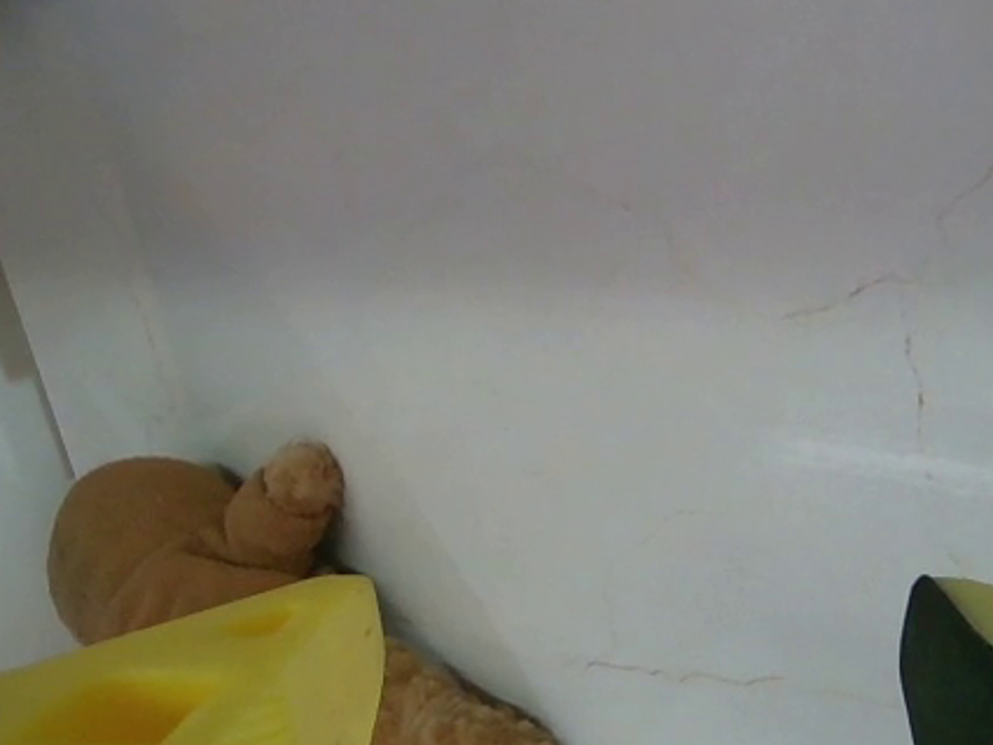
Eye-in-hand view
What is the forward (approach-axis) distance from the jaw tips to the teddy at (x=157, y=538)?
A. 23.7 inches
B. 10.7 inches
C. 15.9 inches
B.

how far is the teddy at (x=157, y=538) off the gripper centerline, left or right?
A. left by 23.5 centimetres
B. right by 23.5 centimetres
A.

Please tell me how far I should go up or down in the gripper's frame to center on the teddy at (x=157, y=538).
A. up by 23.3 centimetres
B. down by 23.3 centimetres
B.

